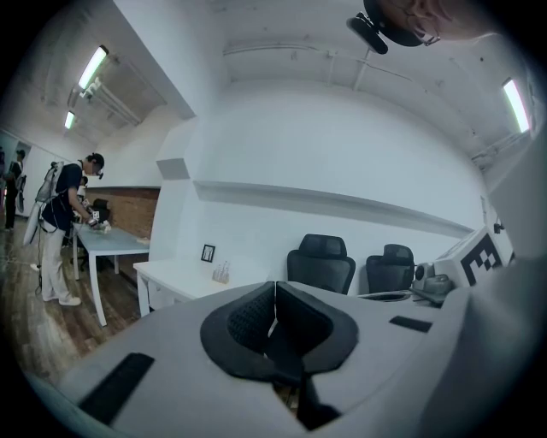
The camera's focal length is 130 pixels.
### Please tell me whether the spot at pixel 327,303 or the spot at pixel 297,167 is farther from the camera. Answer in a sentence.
Comparing how far the spot at pixel 327,303 and the spot at pixel 297,167 are from the camera, the farther is the spot at pixel 297,167.

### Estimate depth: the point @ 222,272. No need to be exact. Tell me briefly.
From the lens, the point @ 222,272 is about 737 mm away.

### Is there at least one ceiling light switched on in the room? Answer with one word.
Yes

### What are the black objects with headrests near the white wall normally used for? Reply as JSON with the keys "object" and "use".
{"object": "office chair", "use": "sitting on, usually at a desk"}

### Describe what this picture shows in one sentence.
A wide-angle view of a white-walled room with tables, black office chairs and a person wearing a backpack standing at a table on the left, with a dark gripper in the foreground.

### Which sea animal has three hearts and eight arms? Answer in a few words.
An octopus

